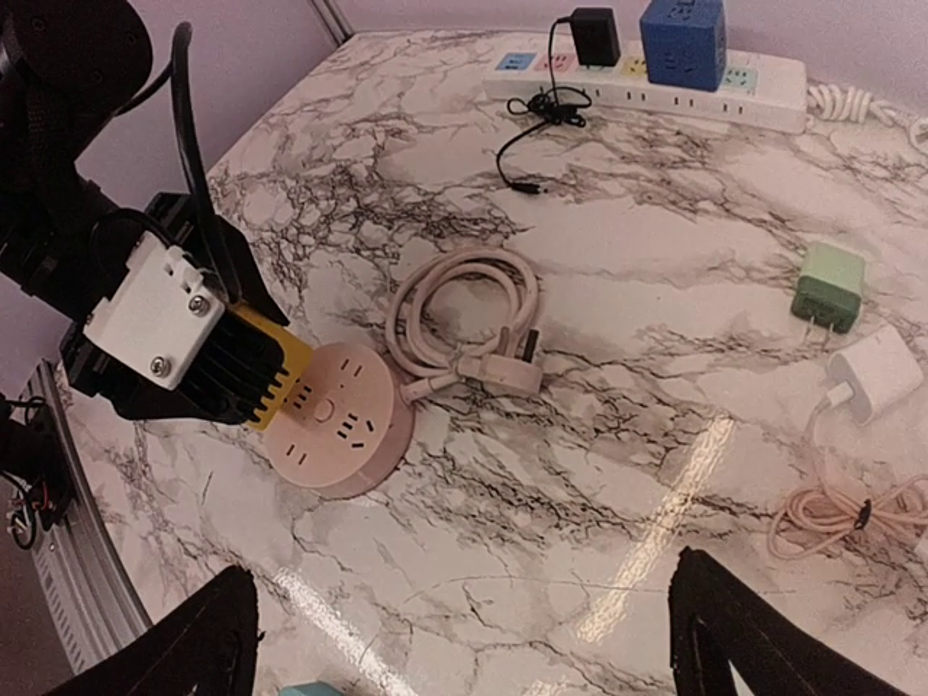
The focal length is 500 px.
Prompt: If an outpainting tool extended the scene outward past the blue cube at <682, 29>, away from the green adapter, which border would grow, left or right?
Response: left

Prompt: If the robot grabbed the green adapter when it meant to grab the blue cube at <682, 29>, did it err to the left or right?
Response: right

Prompt: Would it be wrong to say the gripper is to the right of the white power strip in the wrist camera image?
Response: yes

Prompt: If a wipe transition reveals the image starting from the left edge, is the gripper revealed before or after the white power strip?
Response: before

